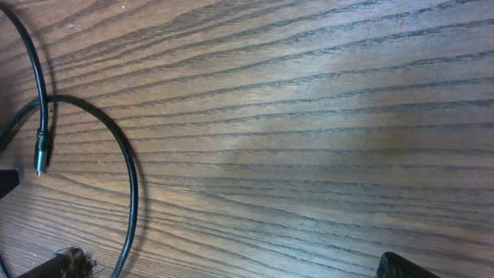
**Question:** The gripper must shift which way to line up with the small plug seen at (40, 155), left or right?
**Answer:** Left

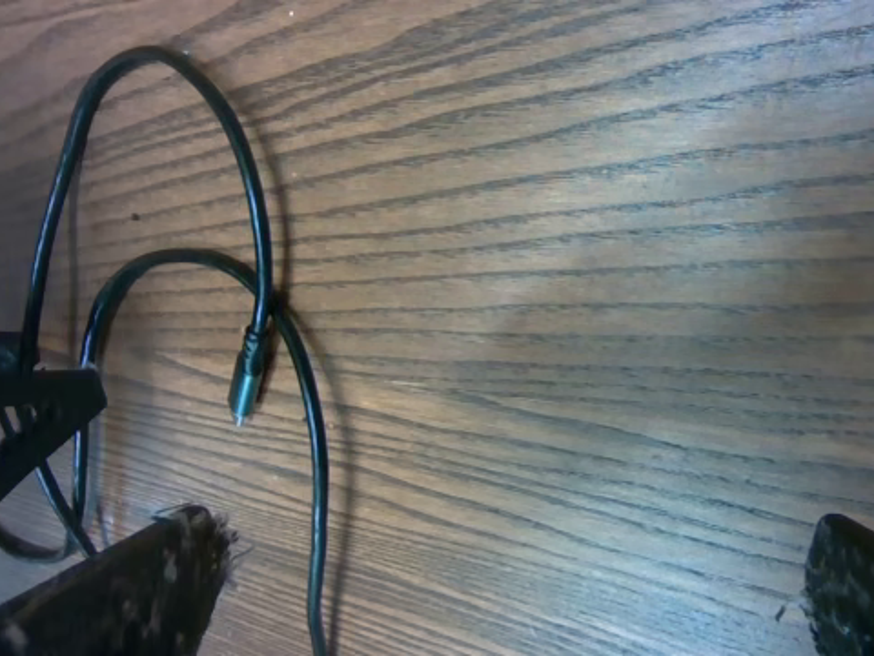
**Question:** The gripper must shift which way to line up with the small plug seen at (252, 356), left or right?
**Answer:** Left

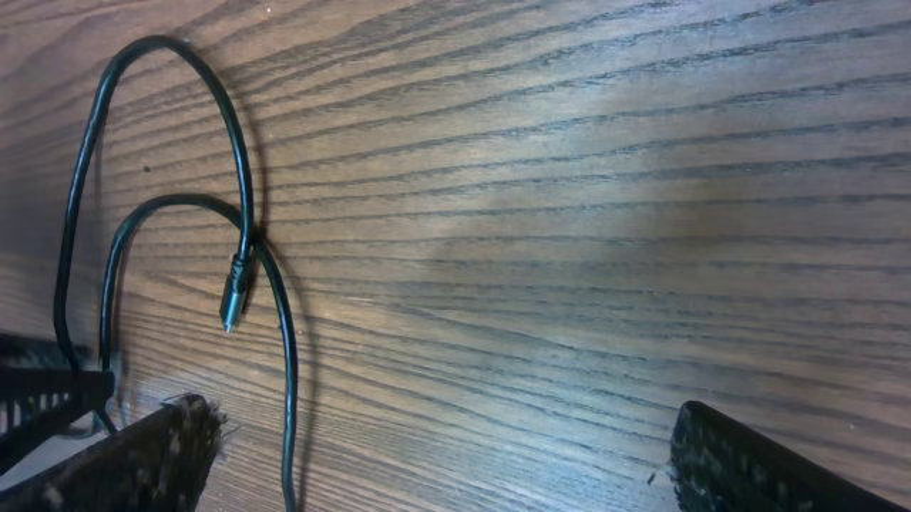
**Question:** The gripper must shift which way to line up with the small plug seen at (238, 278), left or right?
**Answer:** Left

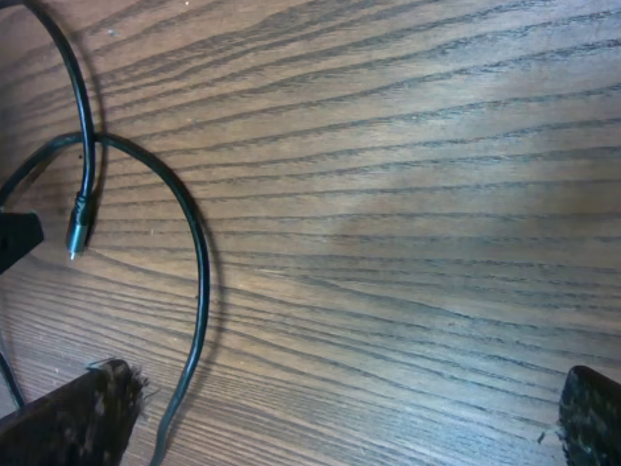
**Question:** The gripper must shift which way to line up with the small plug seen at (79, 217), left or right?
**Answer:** Left

